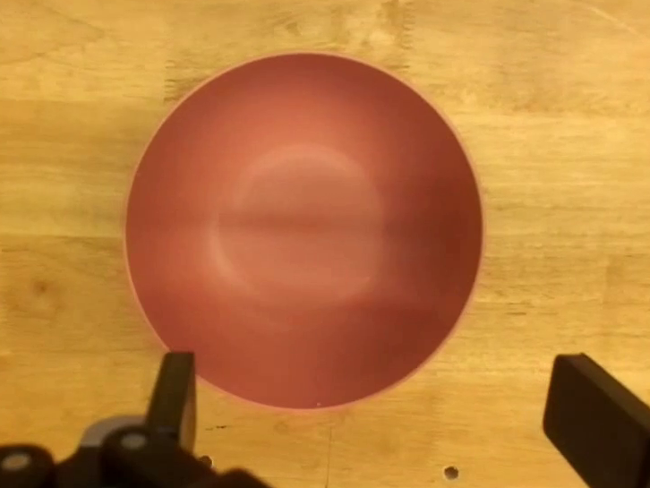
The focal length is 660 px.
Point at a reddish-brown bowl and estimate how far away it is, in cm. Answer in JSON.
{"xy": [306, 221], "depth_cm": 38.1}
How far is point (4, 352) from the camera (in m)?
0.412
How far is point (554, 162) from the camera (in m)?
0.375
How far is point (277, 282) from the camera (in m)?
0.390
